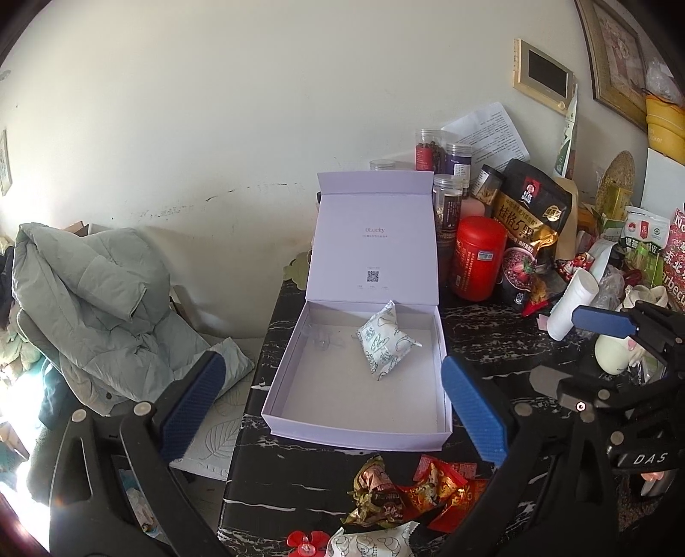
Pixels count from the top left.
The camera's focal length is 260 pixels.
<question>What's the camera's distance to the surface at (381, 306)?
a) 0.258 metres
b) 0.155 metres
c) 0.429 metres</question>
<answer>c) 0.429 metres</answer>
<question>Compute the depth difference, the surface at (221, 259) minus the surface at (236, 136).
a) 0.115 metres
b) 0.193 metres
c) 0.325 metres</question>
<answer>b) 0.193 metres</answer>
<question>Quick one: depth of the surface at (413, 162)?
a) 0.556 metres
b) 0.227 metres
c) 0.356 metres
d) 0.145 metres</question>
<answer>a) 0.556 metres</answer>
